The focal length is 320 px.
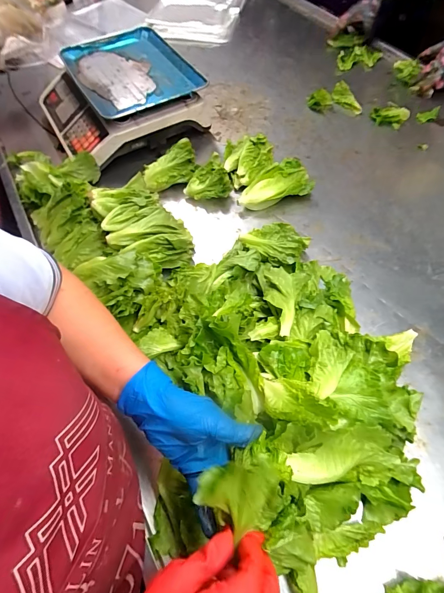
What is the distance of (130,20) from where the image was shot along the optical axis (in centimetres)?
119.4

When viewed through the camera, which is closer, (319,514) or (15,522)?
(15,522)

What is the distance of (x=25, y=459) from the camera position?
0.198 metres

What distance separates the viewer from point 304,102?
2.712 feet

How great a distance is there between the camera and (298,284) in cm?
45.9

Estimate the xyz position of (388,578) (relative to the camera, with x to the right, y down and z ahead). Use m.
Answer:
(0.192, 0.326, 0.368)

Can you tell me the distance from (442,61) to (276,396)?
2.930 feet

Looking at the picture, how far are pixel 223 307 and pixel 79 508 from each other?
0.287 metres

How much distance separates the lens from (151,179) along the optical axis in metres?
0.651

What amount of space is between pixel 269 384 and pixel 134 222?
34.5cm

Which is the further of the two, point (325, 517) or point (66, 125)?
point (66, 125)

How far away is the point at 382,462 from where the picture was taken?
0.367m

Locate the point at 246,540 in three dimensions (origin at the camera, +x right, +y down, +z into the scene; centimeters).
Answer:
(2.1, 20.5, 26.8)

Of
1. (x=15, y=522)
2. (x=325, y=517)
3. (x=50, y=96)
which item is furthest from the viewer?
(x=50, y=96)

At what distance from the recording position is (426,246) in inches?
22.93

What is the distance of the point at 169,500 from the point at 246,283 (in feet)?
1.028

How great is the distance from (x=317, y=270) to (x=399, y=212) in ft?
0.756

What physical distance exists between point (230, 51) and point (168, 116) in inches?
19.68

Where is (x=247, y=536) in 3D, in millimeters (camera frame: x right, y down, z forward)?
(22, 205, 271)

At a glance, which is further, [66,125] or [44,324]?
[66,125]

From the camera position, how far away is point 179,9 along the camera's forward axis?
44.22 inches

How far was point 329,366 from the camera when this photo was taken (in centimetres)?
39.7

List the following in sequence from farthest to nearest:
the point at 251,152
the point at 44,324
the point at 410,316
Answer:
1. the point at 251,152
2. the point at 410,316
3. the point at 44,324
